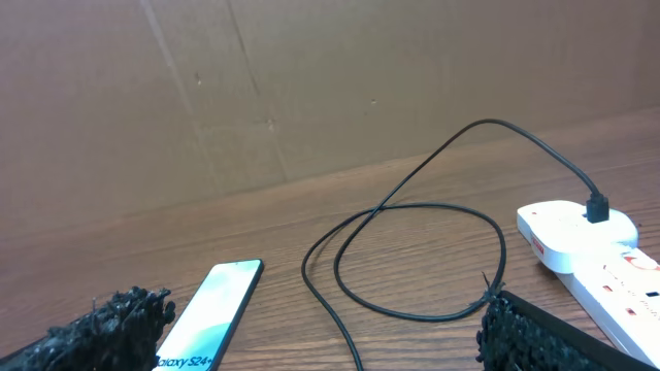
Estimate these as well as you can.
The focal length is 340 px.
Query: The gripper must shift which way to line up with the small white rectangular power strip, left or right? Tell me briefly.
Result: Hmm, right.
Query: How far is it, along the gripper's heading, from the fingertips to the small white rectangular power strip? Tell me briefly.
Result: Roughly 14.0 cm.
